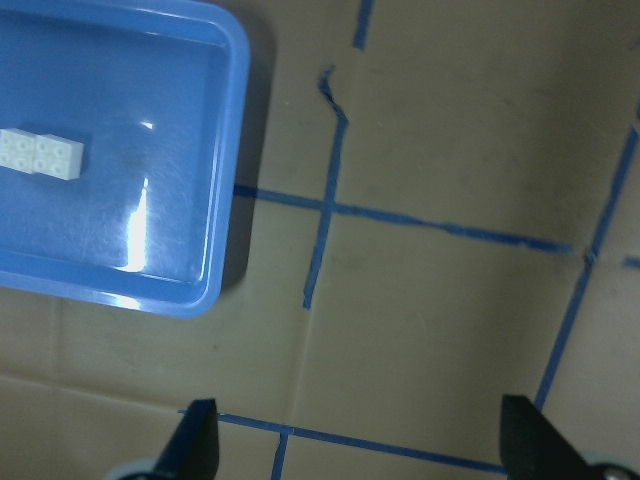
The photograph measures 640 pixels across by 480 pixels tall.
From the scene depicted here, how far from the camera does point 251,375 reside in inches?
18.36

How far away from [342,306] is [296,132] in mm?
166

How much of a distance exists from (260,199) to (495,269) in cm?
22.1

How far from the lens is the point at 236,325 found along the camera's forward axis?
0.454 meters

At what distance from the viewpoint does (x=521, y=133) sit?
389 millimetres

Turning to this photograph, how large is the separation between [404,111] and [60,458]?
0.515 m

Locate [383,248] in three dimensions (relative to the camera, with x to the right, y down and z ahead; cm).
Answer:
(5.6, 0.8, 42.3)

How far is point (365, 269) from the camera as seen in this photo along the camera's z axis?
1.409 feet

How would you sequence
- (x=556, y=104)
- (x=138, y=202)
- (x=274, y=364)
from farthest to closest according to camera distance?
(x=274, y=364) → (x=138, y=202) → (x=556, y=104)

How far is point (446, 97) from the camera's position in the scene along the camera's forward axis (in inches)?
15.20

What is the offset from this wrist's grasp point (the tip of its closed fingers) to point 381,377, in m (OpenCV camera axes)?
(0.046, 0.077, 0.296)

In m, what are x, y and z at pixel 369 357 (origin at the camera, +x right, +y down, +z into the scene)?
(0.046, 0.114, 0.452)

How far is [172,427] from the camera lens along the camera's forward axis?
490mm

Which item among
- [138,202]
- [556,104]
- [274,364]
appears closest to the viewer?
[556,104]

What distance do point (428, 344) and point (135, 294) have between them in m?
0.277

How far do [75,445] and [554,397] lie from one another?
0.502 m

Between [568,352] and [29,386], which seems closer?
[568,352]

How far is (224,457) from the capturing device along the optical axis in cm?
49.4

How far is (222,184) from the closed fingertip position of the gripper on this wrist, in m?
0.269

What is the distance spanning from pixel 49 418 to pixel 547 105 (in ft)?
1.899

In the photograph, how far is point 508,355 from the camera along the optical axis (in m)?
0.441

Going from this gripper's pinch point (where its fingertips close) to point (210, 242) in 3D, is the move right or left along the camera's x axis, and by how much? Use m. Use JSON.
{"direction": "left", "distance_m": 0.110}

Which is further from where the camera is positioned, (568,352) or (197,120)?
(568,352)

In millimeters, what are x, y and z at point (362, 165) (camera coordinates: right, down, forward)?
(35, -65, 406)

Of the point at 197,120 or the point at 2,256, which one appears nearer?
the point at 197,120

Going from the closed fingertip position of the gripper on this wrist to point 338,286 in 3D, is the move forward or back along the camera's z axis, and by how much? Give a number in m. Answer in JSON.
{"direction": "forward", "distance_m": 0.275}

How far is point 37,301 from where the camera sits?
0.463 m
